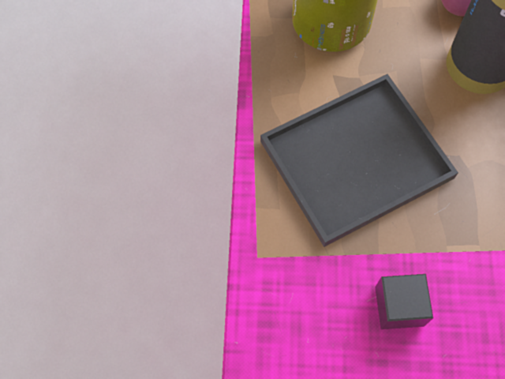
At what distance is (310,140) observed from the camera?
20.35 inches

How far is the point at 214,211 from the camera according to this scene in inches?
49.13

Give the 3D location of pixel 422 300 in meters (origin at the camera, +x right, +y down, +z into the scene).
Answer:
(0.112, 0.073, 0.441)

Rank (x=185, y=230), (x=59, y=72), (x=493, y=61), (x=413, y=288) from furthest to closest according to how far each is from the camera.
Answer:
(x=59, y=72), (x=185, y=230), (x=493, y=61), (x=413, y=288)

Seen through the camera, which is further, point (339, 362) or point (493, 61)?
point (493, 61)

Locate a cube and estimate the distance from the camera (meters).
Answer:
[403, 302], 0.441 meters

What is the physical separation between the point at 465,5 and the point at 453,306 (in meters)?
0.240

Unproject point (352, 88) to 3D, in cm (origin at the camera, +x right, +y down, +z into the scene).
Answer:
(8.0, -8.1, 53.8)

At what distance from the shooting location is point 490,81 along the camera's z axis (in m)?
0.517

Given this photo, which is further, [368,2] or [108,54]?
[108,54]

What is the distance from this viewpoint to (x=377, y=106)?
1.730 ft

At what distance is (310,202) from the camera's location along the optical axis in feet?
1.631

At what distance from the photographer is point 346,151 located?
51.3 cm

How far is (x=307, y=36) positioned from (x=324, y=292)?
0.206 meters

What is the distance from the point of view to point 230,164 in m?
1.284

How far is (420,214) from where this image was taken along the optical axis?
1.626 ft

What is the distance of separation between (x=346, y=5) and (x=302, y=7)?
38 mm

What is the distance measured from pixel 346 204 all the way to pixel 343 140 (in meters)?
0.053
